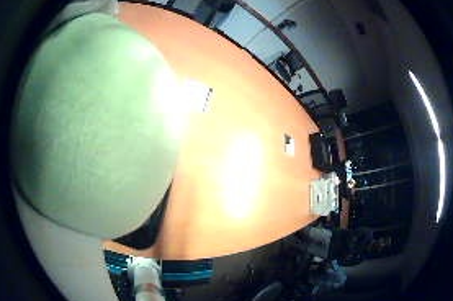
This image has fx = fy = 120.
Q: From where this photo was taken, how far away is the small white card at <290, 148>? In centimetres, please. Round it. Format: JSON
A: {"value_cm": 92}
